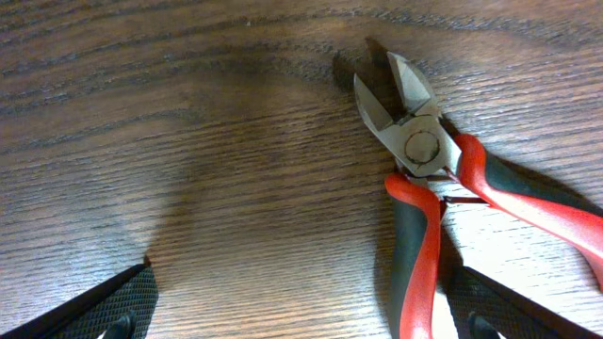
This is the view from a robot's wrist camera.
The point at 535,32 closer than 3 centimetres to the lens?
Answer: No.
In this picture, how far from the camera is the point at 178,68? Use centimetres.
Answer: 7.6
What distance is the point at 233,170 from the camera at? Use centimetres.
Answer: 8.5
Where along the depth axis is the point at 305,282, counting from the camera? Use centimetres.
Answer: 9.7
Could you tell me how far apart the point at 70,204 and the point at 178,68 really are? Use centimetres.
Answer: 5.3
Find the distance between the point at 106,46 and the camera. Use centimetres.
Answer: 7.5
